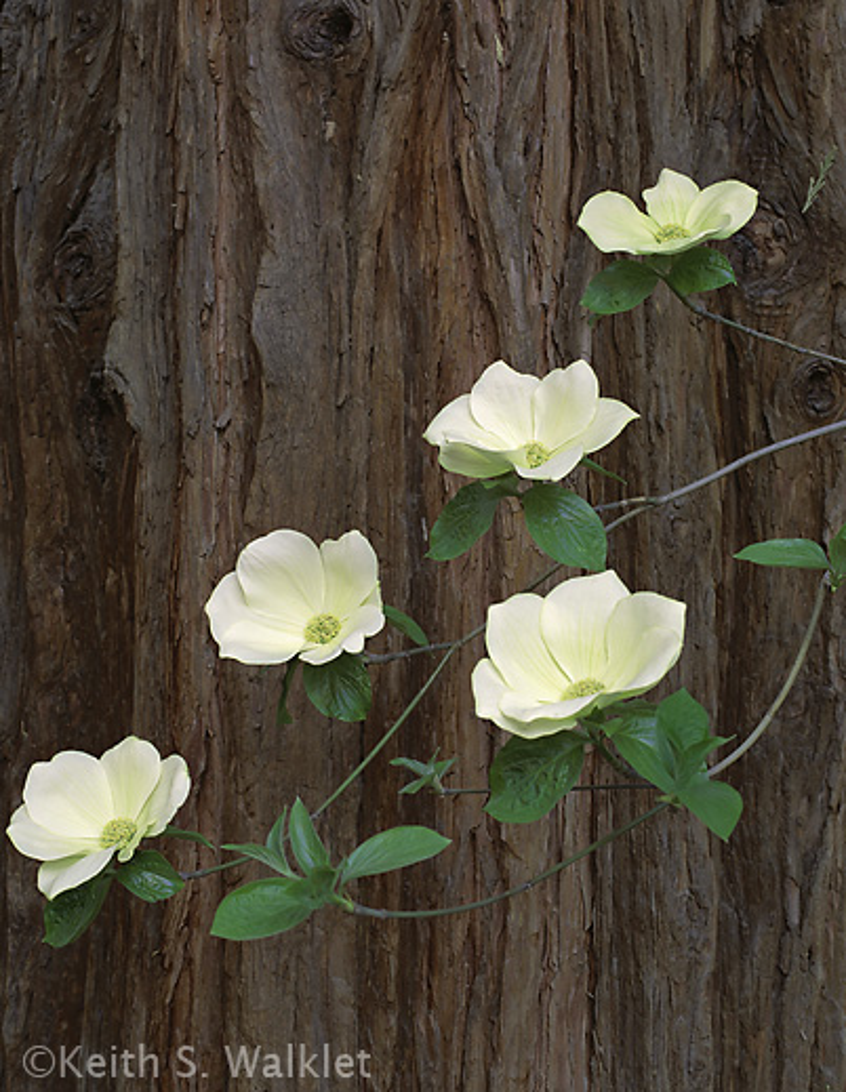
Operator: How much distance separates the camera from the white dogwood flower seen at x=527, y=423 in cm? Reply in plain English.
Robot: The camera is 92.0cm from the white dogwood flower seen at x=527, y=423.
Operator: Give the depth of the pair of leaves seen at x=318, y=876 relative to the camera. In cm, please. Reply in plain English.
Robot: Somewhere near 78.4cm.
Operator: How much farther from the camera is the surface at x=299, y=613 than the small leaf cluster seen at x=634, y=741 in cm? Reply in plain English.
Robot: Looks like 16.8cm.
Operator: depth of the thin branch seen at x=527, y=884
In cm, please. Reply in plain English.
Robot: 81.2cm, roughly.
